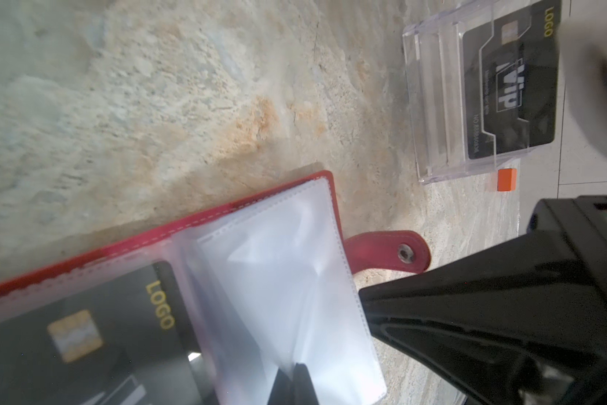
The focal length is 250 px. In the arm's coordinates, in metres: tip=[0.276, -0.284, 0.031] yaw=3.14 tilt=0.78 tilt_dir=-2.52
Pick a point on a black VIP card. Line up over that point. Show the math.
Black VIP card: at (509, 58)
Going straight down, the gripper lands at: (270, 361)
Error right in the picture ~ 0.175 m
Error up in the picture ~ 0.161 m
Picture right, in the arm's axes = (cos(yaw), sin(yaw)) = (cos(3.14), sin(3.14)) = (-1.000, 0.002)
Picture up, in the arm's axes = (-sin(yaw), cos(yaw)) = (-0.002, -1.000)
Move = error right * picture right + error up * picture up = 0.175 * (-1.000, 0.002) + 0.161 * (-0.002, -1.000) = (-0.175, -0.161) m
Target = tip + move = (0.276, -0.284) + (-0.175, -0.161) = (0.101, -0.445) m
Length of the move = sqrt((-0.175)**2 + (-0.161)**2) = 0.238 m
Lined up before moving (within 0.02 m)? 0.238 >= 0.02, so no
